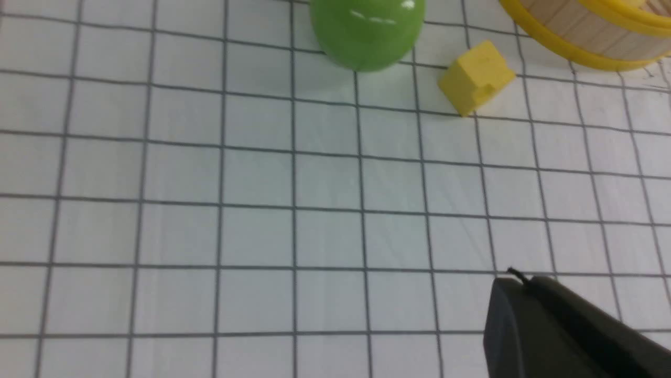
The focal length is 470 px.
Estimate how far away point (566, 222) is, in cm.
36.0
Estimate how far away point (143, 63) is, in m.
0.32
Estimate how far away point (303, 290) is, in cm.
30.3
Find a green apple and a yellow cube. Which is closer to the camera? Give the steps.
Green apple: at (367, 29), depth ≈ 30.0 cm
Yellow cube: at (478, 75), depth ≈ 33.6 cm
Comparison: 30.0 < 33.6
Closer: green apple
